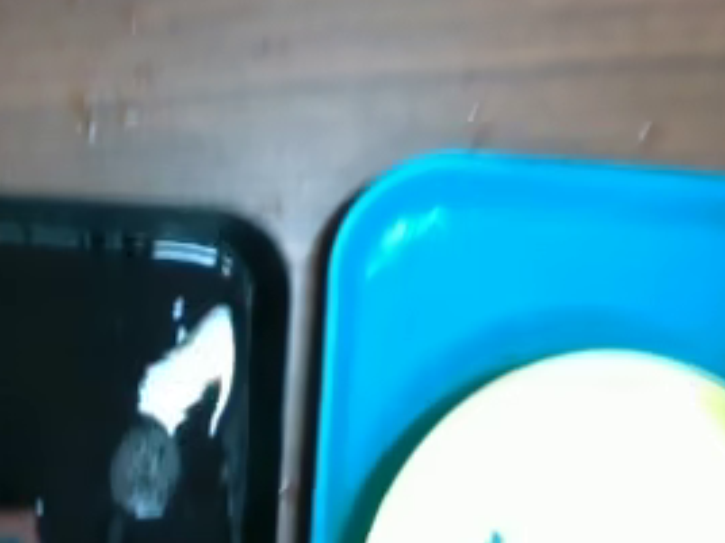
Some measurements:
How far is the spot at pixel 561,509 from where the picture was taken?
~328 millimeters
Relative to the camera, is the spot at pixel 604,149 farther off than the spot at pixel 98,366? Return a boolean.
true
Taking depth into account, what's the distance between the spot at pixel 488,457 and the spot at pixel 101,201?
~164 millimeters
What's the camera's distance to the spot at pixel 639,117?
~360 millimeters
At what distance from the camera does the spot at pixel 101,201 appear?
~294 millimeters
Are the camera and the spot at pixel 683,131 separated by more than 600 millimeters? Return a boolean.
false
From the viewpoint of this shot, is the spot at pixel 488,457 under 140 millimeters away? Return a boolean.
false
